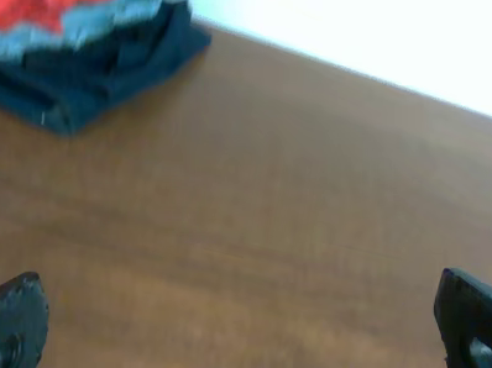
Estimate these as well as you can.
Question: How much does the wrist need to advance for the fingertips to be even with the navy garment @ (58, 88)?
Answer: Estimated 23.1 centimetres.

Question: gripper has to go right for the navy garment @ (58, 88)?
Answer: no

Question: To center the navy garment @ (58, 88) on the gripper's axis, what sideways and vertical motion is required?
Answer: It's 14.5 centimetres to the left and 2.2 centimetres down in the gripper's frame.

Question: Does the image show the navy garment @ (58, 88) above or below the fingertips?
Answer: The navy garment @ (58, 88) appears above the fingertips in the image.

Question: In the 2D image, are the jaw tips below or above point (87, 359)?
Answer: The jaw tips appear above point (87, 359) in the 2D image.

